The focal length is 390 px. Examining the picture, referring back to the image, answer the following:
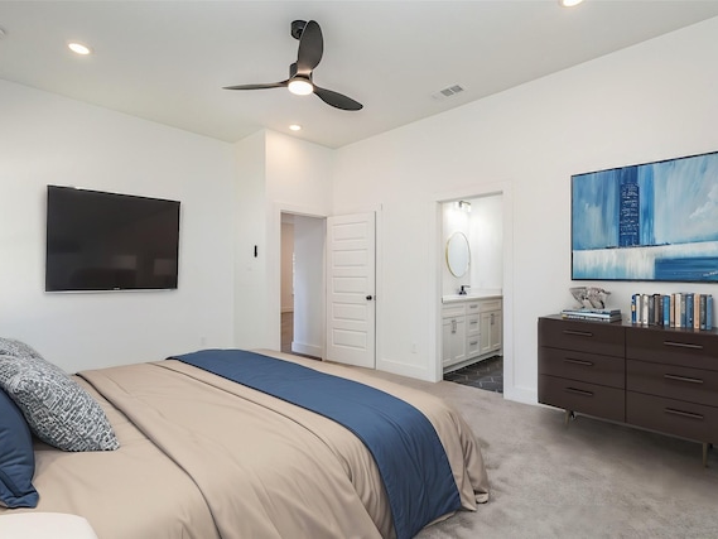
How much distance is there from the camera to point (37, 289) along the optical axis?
3678 mm

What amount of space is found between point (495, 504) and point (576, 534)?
365 millimetres

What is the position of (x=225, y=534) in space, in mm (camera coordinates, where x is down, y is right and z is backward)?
(751, -379, -1093)

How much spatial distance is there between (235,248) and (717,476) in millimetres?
4936

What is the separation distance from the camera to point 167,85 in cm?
359

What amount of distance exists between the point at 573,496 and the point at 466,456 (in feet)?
2.24

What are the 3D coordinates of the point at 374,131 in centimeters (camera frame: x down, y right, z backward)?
(-171, 19, -480)

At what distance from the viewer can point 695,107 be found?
9.02 ft

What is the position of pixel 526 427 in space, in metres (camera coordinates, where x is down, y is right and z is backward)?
(1.23, 1.31, -3.01)

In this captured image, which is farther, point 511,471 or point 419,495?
point 511,471

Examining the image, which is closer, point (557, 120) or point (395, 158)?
point (557, 120)

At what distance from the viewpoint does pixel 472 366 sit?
5.03m

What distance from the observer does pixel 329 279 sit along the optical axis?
5399mm

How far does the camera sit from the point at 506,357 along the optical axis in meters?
3.72

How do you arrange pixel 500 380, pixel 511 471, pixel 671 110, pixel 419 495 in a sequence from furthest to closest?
pixel 500 380, pixel 671 110, pixel 511 471, pixel 419 495

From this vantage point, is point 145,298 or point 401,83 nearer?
point 401,83

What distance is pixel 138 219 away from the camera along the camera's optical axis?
168 inches

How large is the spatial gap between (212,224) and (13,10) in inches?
105

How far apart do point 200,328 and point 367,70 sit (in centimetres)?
354

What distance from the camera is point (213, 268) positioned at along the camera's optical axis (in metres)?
4.96

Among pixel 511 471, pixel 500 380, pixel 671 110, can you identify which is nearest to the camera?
pixel 511 471

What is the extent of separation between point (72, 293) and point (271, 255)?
202 cm

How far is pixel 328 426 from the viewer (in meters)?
1.54
